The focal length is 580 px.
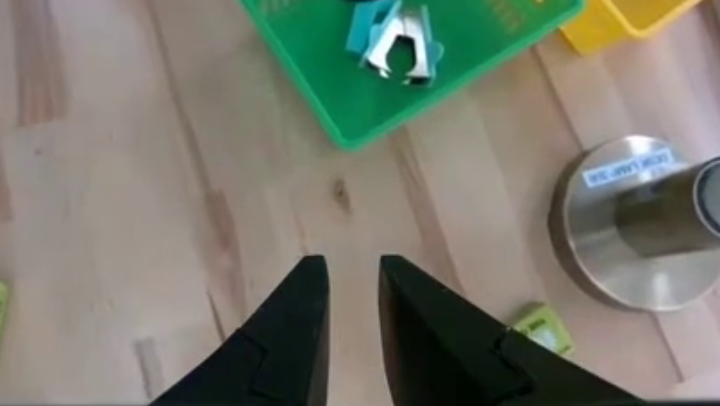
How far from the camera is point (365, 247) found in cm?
32.3

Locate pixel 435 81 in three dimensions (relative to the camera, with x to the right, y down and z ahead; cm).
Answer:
(4.3, -7.1, 34.4)

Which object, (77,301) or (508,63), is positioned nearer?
(77,301)

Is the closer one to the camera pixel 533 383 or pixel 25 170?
pixel 533 383

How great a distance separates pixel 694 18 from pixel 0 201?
432 mm

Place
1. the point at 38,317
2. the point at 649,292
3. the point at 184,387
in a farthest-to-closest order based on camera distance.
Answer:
the point at 649,292 > the point at 38,317 > the point at 184,387

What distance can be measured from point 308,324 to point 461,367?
2.1 centimetres

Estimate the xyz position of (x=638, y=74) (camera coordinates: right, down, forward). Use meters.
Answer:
(0.171, -0.080, 0.371)

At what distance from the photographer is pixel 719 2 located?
0.391 meters

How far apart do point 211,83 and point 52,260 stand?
0.130 metres

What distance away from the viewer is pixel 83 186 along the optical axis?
30.6 centimetres

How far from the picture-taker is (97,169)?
0.309m

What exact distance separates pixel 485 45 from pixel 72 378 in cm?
29.7

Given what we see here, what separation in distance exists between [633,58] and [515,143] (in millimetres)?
99

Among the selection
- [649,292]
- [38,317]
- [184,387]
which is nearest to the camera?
[184,387]

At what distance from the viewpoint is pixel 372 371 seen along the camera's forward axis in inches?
12.24

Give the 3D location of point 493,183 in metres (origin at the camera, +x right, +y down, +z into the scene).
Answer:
(0.076, -0.012, 0.342)

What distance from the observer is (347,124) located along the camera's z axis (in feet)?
1.092

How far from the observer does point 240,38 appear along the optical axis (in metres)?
0.336

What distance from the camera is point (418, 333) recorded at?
81 millimetres

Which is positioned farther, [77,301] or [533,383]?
[77,301]

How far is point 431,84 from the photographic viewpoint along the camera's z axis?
1.108 ft

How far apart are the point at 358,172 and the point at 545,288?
12.3 cm
